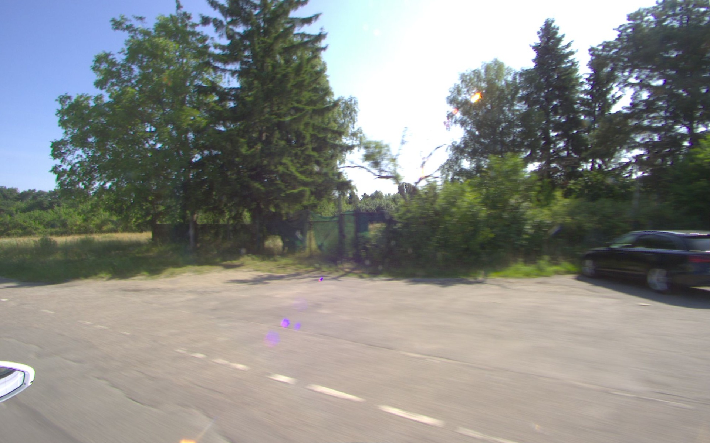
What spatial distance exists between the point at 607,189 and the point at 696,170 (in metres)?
9.93

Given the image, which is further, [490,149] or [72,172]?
[490,149]

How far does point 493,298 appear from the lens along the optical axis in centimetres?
844

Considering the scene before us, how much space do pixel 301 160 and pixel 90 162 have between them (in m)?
11.0

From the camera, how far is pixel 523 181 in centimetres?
1263

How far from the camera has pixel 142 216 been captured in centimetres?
2141

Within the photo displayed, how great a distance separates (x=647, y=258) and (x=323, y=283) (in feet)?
27.8

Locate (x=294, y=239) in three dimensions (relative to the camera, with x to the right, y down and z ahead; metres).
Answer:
(-2.82, 0.51, 16.92)

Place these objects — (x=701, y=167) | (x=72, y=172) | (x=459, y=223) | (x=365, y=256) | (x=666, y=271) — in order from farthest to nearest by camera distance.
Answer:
(x=72, y=172) > (x=701, y=167) > (x=365, y=256) > (x=459, y=223) > (x=666, y=271)

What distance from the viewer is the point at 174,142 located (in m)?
15.9

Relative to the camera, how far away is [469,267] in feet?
41.6

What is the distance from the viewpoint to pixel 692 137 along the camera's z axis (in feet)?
70.3

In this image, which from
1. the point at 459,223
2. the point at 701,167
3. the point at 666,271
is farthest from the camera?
the point at 701,167

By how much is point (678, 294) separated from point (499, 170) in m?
6.30

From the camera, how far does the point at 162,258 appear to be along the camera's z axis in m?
16.4

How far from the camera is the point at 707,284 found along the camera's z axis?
299 inches

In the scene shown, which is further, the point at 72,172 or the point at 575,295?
the point at 72,172

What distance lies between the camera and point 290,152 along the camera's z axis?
20.1 metres

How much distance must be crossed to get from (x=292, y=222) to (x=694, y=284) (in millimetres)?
13837

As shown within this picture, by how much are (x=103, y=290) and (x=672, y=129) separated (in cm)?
3021

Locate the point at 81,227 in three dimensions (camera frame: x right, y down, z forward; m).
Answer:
(-57.85, -0.20, 76.53)

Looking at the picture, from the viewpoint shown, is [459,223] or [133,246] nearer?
[459,223]

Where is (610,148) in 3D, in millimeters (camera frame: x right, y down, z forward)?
(17667, -5306, 25145)
